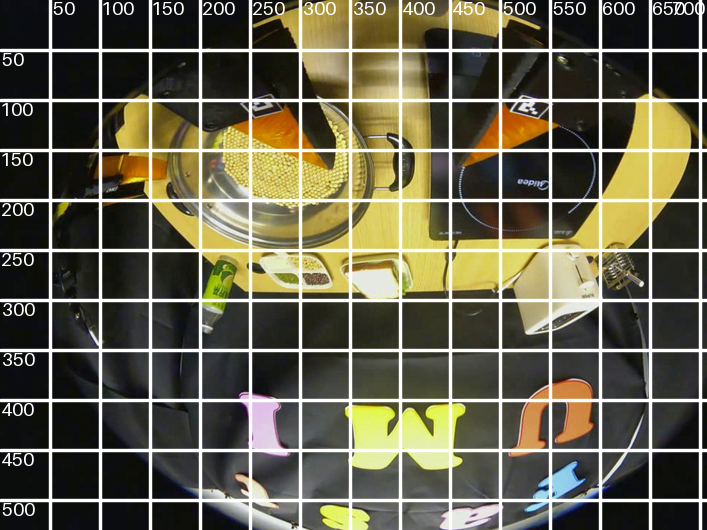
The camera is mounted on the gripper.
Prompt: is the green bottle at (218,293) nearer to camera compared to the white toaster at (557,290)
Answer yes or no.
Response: No

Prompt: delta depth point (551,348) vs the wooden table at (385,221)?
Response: 10.6 cm

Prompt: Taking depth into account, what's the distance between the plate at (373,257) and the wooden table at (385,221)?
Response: 12.2 cm

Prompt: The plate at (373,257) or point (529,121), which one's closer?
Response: Point (529,121)

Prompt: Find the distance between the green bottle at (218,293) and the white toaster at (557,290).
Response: 73.1 cm

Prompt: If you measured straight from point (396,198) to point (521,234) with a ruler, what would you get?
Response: 22.4 cm

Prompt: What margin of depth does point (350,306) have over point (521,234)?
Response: 45.9 cm

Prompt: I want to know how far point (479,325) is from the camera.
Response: 62.9 cm

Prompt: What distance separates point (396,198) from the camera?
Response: 34.6 cm

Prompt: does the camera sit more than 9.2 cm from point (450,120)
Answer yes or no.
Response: Yes

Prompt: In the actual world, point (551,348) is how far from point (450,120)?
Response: 78.4 cm

